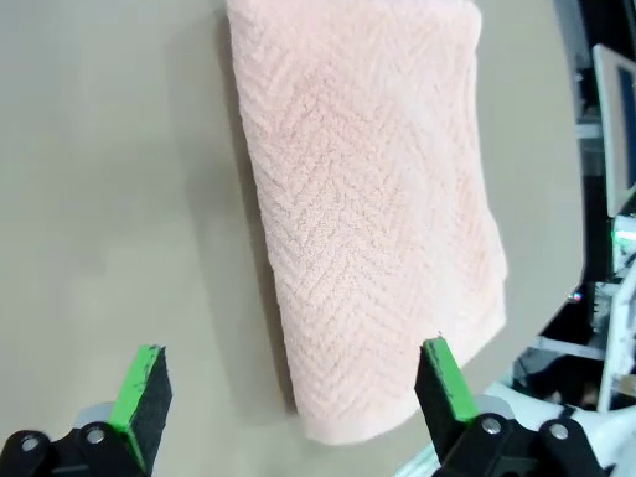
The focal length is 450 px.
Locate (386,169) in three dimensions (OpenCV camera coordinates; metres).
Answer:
(0.039, -0.039, 0.251)

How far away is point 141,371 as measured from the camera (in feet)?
0.426

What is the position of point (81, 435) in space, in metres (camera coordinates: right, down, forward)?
(-0.062, 0.053, 0.100)

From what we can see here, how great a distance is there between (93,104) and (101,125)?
11 millimetres

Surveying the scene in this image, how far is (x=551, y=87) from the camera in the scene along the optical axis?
588 mm

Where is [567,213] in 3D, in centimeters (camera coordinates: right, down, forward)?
(39.7, -3.7, 64.1)

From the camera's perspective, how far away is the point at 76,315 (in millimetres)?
194

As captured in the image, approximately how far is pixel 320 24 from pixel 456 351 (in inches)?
9.15

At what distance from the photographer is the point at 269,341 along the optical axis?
0.893ft

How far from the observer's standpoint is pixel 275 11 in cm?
20.6

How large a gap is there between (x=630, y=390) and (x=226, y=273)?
186.1 cm

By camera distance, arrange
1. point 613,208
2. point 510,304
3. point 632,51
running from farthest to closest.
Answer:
point 632,51, point 613,208, point 510,304

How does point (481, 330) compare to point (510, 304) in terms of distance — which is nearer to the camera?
point (481, 330)

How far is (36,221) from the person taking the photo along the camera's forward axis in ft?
0.588

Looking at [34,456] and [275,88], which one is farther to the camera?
[275,88]

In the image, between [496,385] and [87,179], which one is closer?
[87,179]

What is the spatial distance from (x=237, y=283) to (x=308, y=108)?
0.348ft

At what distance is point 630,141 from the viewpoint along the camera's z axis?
1591mm

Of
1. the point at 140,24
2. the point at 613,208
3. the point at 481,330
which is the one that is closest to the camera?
the point at 140,24

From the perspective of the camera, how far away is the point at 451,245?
299mm

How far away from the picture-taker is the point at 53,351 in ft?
0.610

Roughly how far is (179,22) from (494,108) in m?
0.359

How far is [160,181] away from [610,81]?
1.714 metres
